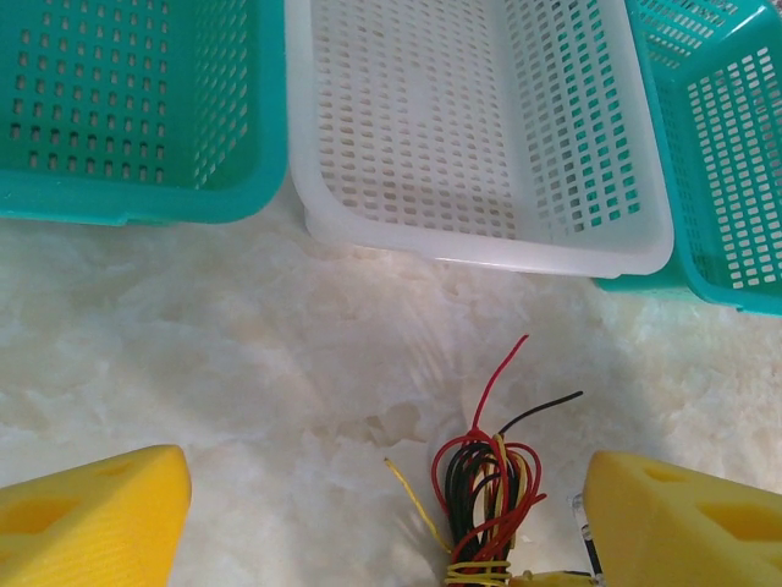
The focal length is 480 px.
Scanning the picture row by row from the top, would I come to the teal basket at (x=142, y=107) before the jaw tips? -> Yes
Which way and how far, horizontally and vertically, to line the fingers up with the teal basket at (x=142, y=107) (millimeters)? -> left by 150 and up by 49
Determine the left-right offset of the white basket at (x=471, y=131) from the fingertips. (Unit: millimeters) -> right by 70
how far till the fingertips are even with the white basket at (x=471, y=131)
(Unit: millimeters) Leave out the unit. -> 354
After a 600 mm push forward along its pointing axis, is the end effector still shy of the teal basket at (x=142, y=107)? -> No
